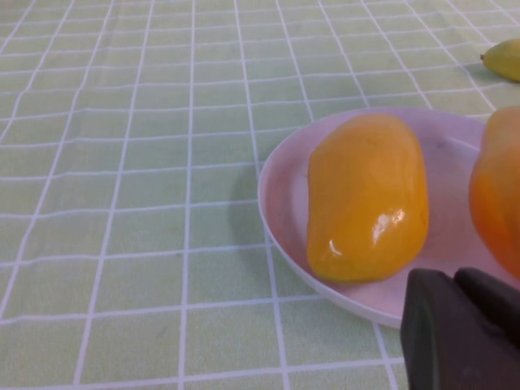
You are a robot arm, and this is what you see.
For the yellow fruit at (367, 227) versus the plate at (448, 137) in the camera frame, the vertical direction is down.
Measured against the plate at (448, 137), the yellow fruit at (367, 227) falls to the left in the image.
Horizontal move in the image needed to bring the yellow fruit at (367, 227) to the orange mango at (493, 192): right.
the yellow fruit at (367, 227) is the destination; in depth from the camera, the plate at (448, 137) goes closer
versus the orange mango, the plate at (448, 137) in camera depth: farther
